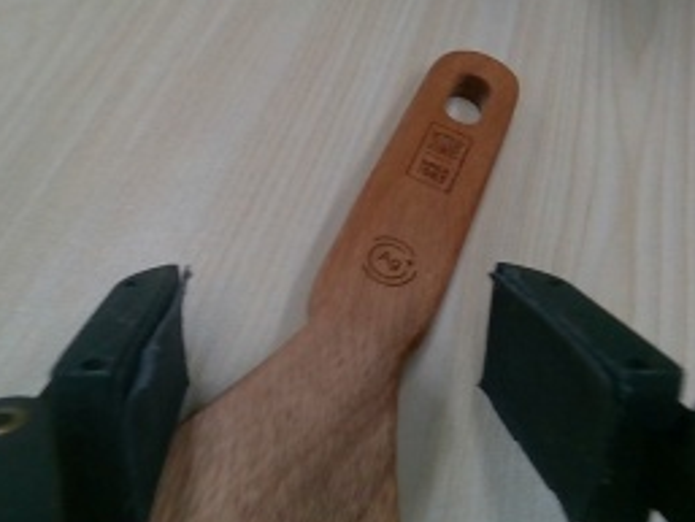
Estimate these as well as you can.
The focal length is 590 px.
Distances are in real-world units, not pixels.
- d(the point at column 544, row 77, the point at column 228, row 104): 9.7 centimeters
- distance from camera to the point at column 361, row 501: 10.1 centimeters
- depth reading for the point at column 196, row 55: 15.8 centimeters
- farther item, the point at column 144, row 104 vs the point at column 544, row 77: the point at column 544, row 77
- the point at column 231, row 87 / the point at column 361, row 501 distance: 10.7 centimeters
